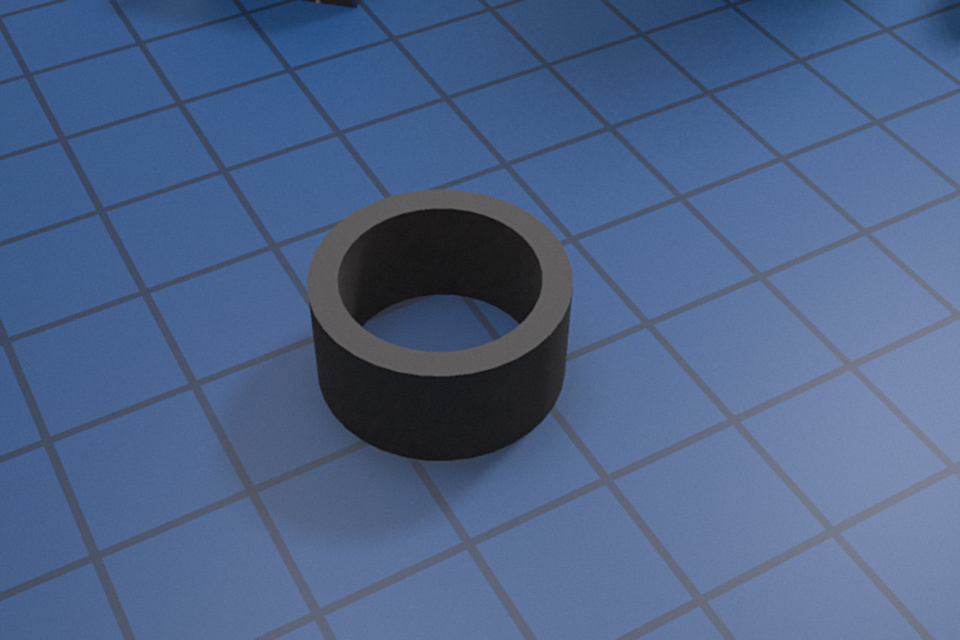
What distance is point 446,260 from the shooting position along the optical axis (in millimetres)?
522

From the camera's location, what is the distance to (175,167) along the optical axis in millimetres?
591

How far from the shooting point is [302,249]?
55.5cm

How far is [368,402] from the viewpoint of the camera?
463mm

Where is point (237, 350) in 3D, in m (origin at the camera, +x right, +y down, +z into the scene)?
(-0.097, 0.012, 0.513)

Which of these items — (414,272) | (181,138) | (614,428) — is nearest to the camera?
(614,428)

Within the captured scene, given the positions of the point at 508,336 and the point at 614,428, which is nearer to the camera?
the point at 508,336

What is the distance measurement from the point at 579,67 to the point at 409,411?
10.29 inches

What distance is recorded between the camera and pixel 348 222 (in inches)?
19.50

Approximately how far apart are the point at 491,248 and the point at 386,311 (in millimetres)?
54

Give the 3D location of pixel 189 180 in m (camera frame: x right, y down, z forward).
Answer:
(-0.132, -0.064, 0.585)

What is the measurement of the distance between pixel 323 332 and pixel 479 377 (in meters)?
0.059

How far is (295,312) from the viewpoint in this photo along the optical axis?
0.528 m

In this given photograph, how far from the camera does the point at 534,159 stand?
599 mm

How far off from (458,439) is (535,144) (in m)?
0.190

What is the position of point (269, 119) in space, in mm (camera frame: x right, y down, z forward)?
(-101, -96, 617)

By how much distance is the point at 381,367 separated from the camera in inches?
17.50

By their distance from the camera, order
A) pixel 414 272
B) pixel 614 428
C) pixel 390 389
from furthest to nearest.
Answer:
pixel 414 272, pixel 614 428, pixel 390 389

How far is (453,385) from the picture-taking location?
446mm

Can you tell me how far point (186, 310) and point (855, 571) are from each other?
0.918ft

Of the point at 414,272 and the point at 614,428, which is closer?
the point at 614,428

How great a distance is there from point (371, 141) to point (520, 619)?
26.3 centimetres
